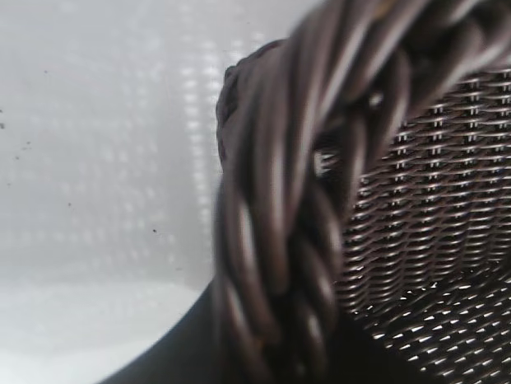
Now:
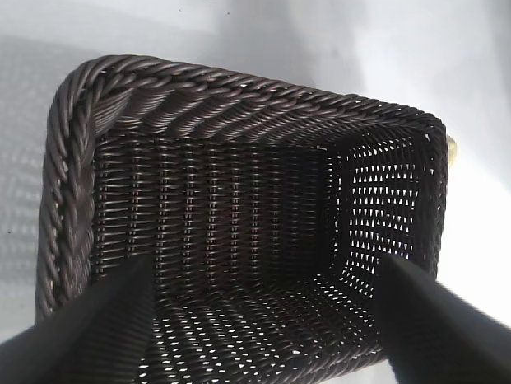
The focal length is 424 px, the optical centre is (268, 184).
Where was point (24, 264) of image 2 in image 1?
[181, 274]
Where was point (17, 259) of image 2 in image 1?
[172, 270]
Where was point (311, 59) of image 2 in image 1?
out of view
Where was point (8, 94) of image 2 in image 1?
[121, 20]
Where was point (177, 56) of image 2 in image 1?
out of view
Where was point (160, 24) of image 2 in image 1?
out of view
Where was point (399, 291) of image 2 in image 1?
on the gripper
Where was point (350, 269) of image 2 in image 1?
out of view
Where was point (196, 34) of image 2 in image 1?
out of view
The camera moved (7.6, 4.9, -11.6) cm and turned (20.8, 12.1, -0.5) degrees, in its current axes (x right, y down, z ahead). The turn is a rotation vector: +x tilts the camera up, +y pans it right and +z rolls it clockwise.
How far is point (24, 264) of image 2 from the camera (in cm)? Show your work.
In image 1: (181, 274)
Lens distortion: small
Without the rotation = (181, 274) rotated by (-20.8, -12.1, 0.5) degrees = (54, 472)
Shift in y = 472 - 264 = 208 px
Pixels from centre = 472 - 184 = 288 px
Depth = (focal length · move down - pixels from centre · move ahead) / shift = (424 · 4.9 - 288 · (-11.6)) / 208 = (2077.6 - (-3340.8)) / 208 = 5418.4 / 208 = 26.0 cm
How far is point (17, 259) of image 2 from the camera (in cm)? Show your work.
In image 1: (172, 270)
Lens distortion: small
Without the rotation = (172, 270) rotated by (-20.8, -12.1, 0.5) degrees = (43, 467)
Shift in y = 467 - 259 = 208 px
Pixels from centre = 467 - 184 = 283 px
Depth = (focal length · move down - pixels from centre · move ahead) / shift = (424 · 4.9 - 283 · (-11.6)) / 208 = (2077.6 - (-3282.8)) / 208 = 5360.4 / 208 = 25.8 cm
